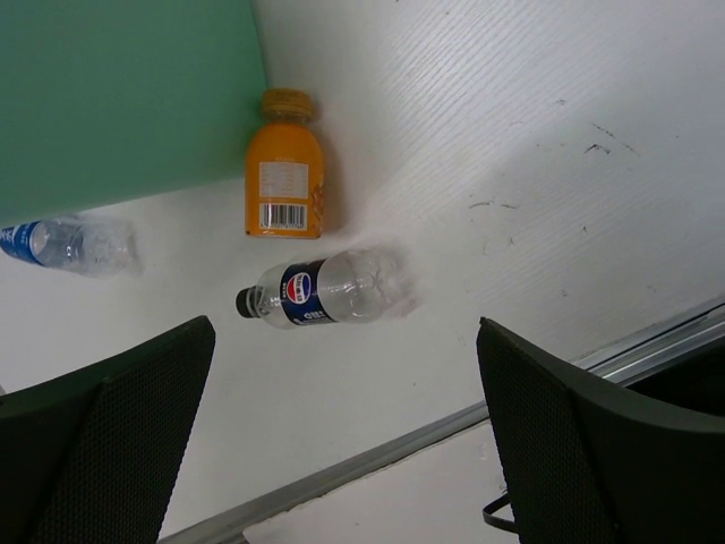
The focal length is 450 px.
Seen from the camera, the point at column 49, row 452 lies at a depth of 7.4cm.
Seen from the camera, the point at column 375, row 127 lies at a depth of 35.6cm.
Seen from the camera, the point at column 133, row 211 lies at a depth of 50.5cm.
Seen from the camera, the point at column 134, row 214 lies at a depth of 50.6cm.
Seen from the camera, the point at column 702, row 305 lies at a depth of 29.5cm.
